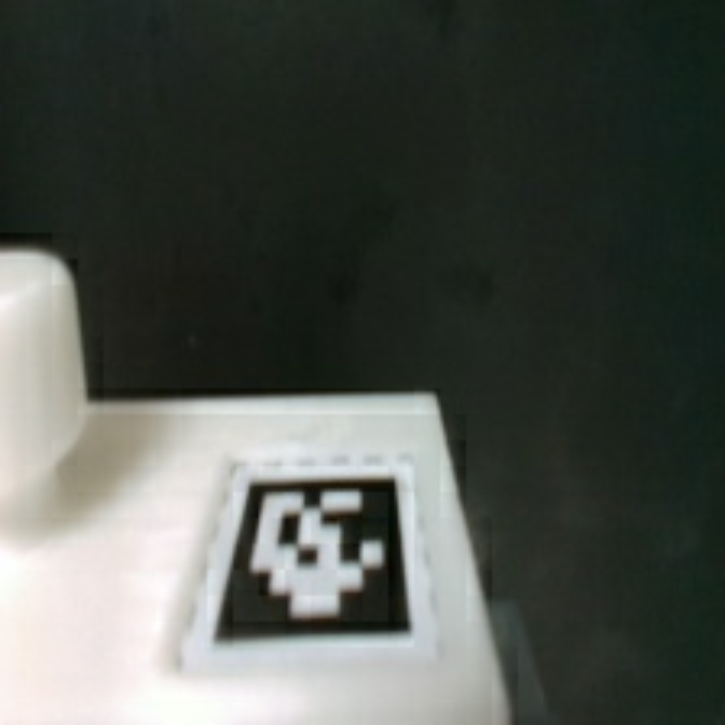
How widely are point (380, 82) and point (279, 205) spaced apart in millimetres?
30

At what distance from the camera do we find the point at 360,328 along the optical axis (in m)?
0.134

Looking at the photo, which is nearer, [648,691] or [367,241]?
[367,241]

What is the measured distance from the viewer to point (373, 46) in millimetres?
122

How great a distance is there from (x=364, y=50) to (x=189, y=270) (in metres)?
0.054

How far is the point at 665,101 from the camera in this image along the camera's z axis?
12.6 cm

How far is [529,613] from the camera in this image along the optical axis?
15.0 cm

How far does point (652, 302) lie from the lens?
0.441 ft

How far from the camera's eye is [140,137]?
0.410 ft

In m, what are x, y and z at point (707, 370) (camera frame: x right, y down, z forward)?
(0.091, 0.002, 0.138)

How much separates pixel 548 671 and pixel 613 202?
79mm

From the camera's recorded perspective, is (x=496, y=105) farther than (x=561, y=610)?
No

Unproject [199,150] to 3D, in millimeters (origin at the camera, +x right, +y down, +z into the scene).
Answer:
(-41, -28, 126)

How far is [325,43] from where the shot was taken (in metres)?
0.122

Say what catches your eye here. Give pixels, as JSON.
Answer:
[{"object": "blurred tag", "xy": [318, 548]}]

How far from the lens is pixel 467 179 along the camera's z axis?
0.420ft
